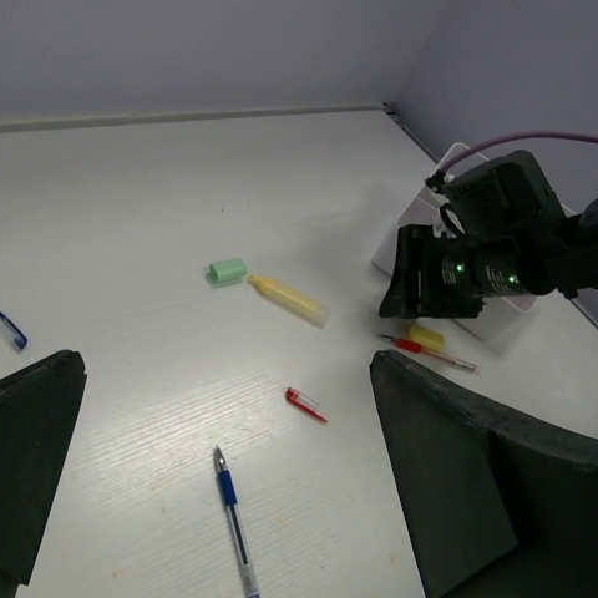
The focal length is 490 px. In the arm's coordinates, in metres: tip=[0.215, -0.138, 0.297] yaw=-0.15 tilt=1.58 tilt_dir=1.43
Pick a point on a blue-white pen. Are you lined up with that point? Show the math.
Blue-white pen: pixel (229, 495)
Spot straight below the gripper: (139, 564)
Offset right in the picture ≈ 0.067 m
Offset up in the picture ≈ 0.056 m
Picture right, in the arm's axes = (cos(yaw), sin(yaw)) = (cos(-0.15), sin(-0.15)) = (0.989, -0.149)
Picture up, in the arm's axes = (-sin(yaw), cos(yaw)) = (0.149, 0.989)
Move = offset right × picture right + offset up × picture up = 0.067 × (0.989, -0.149) + 0.056 × (0.149, 0.989) = (0.075, 0.045) m
Target = tip + move = (0.215, -0.138) + (0.075, 0.045) = (0.290, -0.093) m
Length of the move = √(0.075² + 0.045²) = 0.087 m
Lined up (within 0.02 m)? 0.087 ≥ 0.02, so no
